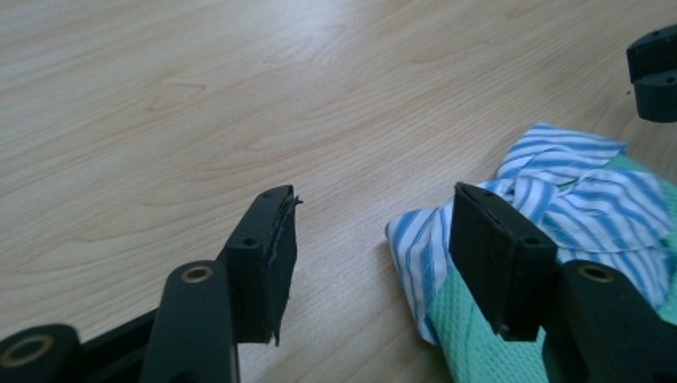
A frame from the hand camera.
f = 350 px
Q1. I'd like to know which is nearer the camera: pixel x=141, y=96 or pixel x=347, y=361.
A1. pixel x=347, y=361

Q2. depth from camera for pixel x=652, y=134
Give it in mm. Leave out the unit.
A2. 203

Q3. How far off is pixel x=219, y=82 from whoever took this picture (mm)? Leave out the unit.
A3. 195

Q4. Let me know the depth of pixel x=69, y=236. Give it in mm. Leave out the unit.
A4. 148

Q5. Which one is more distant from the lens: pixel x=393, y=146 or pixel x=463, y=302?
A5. pixel x=393, y=146

